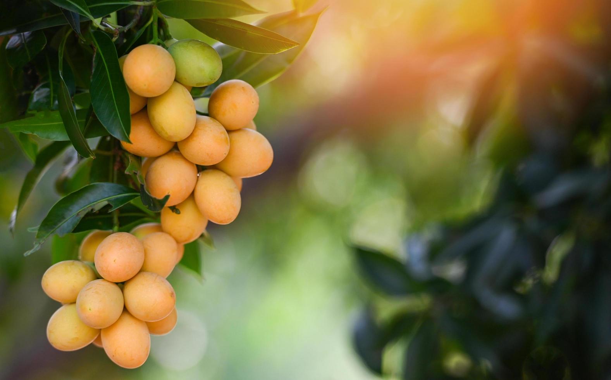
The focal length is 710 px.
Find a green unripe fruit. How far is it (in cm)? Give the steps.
Location: (195, 63)
Edges: (171, 44), (217, 79)
Apparent size = √((217 - 171)² + (79 - 44)²) = 58 px
Physical size ≈ 4.5 cm
Depth = focal length × physical size / apparent size = 710 × 4.5 / 58 = 55.1 cm
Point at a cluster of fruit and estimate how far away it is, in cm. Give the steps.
Location: (193, 135)
Edges: (169, 47), (219, 223)
Apparent size = √((219 - 169)² + (223 - 47)²) = 183 px
Physical size ≈ 14.4 cm
Depth = focal length × physical size / apparent size = 710 × 14.4 / 183 = 55.9 cm
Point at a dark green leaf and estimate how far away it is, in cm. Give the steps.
Location: (71, 113)
Edges: (63, 38), (82, 155)
Apparent size = √((82 - 63)² + (155 - 38)²) = 119 px
Physical size ≈ 8.8 cm
Depth = focal length × physical size / apparent size = 710 × 8.8 / 119 = 52.5 cm
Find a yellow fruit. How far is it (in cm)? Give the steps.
Location: (173, 113)
Edges: (172, 140), (173, 82)
Apparent size = √((173 - 172)² + (140 - 82)²) = 58 px
Physical size ≈ 4.4 cm
Depth = focal length × physical size / apparent size = 710 × 4.4 / 58 = 53.9 cm
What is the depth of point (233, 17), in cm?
54.8
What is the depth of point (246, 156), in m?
0.582
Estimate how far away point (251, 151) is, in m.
0.582
